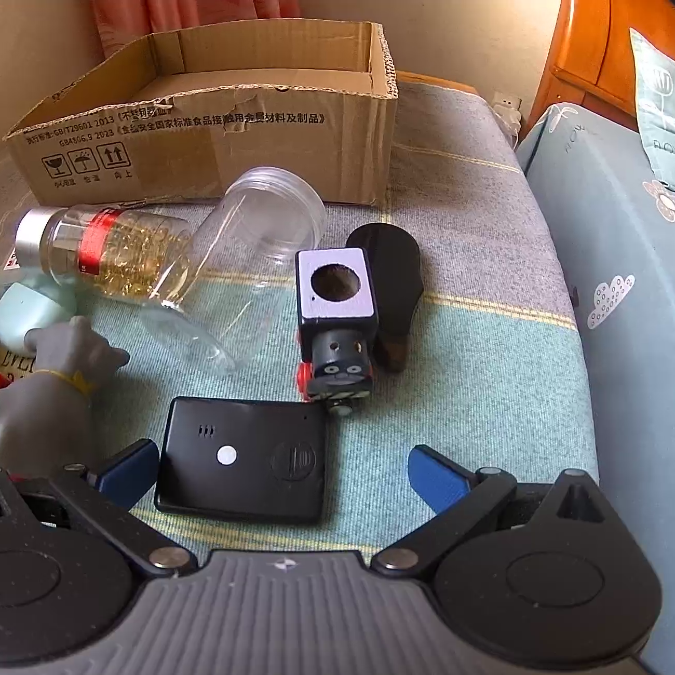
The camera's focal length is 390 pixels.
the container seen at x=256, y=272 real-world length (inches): 4.1
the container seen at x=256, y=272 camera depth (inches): 7.8
